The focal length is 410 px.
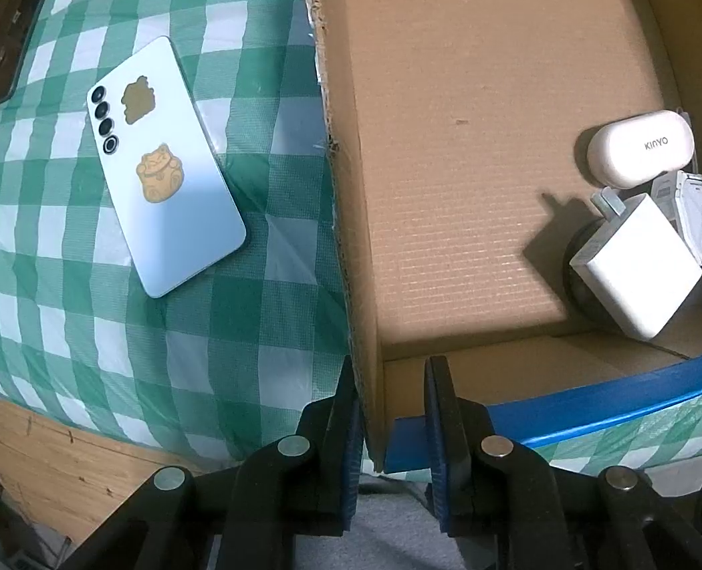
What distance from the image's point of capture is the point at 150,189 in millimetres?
222

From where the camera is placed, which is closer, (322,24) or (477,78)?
(322,24)

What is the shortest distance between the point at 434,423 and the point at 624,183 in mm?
175

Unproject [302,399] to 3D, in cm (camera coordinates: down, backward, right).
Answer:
(6.4, -22.3, -2.8)

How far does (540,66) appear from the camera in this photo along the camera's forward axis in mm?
193

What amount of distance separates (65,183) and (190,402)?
172mm

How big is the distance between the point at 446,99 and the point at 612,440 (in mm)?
235

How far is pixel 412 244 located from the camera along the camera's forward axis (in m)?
0.21

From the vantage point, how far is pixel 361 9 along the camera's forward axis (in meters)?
0.20

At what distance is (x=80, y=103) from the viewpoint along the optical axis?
22.8 centimetres

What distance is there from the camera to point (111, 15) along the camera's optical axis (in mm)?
221

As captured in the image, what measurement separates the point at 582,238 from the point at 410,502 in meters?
0.19

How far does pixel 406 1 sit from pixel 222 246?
0.581ft

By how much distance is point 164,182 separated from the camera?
0.22 meters

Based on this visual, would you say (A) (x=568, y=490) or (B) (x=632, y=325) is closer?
(A) (x=568, y=490)

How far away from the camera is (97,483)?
0.88 m

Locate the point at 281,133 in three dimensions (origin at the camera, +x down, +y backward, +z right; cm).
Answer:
(-8.3, -21.6, -4.0)

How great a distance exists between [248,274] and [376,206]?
0.08 metres

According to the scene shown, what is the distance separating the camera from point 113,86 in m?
0.22

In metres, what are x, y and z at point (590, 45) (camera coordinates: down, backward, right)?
(-0.146, -0.188, 0.143)

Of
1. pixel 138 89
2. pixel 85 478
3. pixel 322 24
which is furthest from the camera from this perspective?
pixel 85 478

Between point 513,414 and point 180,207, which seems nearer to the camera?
point 513,414

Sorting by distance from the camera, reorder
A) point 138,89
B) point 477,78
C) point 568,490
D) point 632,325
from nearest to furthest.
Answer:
point 568,490
point 632,325
point 477,78
point 138,89
